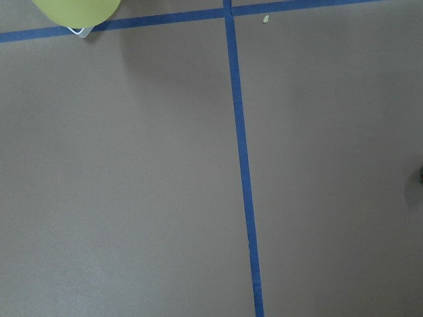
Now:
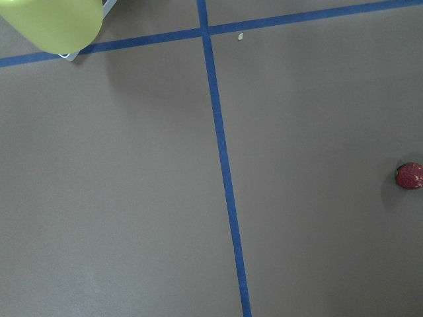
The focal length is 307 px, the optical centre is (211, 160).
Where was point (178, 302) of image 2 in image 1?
[188, 297]
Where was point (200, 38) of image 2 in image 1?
[223, 19]
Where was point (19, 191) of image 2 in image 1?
[25, 175]
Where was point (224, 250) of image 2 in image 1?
[238, 245]
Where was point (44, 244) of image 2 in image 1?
[50, 231]
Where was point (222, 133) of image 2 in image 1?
[241, 122]
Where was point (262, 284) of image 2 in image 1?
[276, 281]
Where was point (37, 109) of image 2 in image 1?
[46, 89]
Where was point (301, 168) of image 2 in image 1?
[322, 161]
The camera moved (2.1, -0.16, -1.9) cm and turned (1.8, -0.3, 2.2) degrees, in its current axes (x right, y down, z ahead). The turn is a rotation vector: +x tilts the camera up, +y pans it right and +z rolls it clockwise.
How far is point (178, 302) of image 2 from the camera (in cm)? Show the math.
In image 1: (188, 297)
Lens distortion: small
With the camera's turn undone = (188, 297) rotated by (-1.8, 0.3, -2.2) degrees = (195, 309)
Disparity in x = 195 - 178 = 17 px
Pixels from centre = 195 - 211 = -16 px
Depth = (focal length × move right - pixels from centre × move ahead) / disparity = (307 × 2.1 - (-16) × (-1.9)) / 17 = (644.7 - 30.4) / 17 = 614.3 / 17 = 36.1 cm
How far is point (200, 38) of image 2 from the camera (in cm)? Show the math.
In image 1: (223, 19)
Lens distortion: small
With the camera's turn undone = (223, 19) rotated by (-1.8, 0.3, -2.2) degrees = (219, 30)
Disparity in x = 219 - 200 = 19 px
Pixels from centre = 219 - 211 = 8 px
Depth = (focal length × move right - pixels from centre × move ahead) / disparity = (307 × 2.1 - 8 × (-1.9)) / 19 = (644.7 - (-15.2)) / 19 = 659.9 / 19 = 34.7 cm
